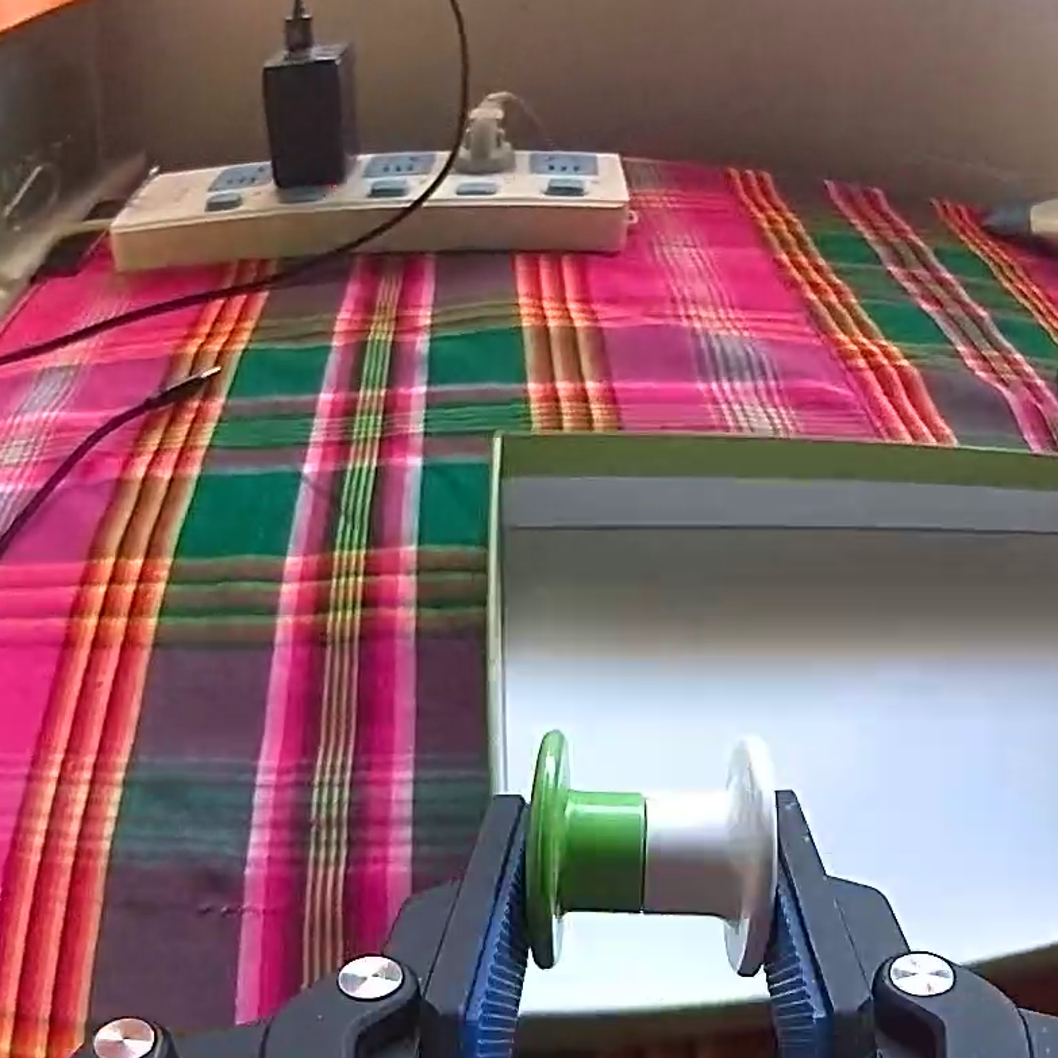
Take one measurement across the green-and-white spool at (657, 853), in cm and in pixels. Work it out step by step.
Real span ≈ 3.0 cm
Opposite edges: (525, 849), (775, 857)
Span in pixels = sqrt((775 - 525)^2 + (857 - 849)^2) = 250 px
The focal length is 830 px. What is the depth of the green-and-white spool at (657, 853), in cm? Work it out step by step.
Distance from the camera = focal length * real span / span in pixels = 830 * 3.0 / 250 = 10.0 cm
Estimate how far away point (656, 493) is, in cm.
23.4
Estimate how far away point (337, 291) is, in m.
0.323
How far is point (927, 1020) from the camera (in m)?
0.069
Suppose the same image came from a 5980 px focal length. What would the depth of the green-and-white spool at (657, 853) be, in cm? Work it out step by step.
Distance from the camera = focal length * real span / span in pixels = 5980 * 3.0 / 250 = 71.8 cm
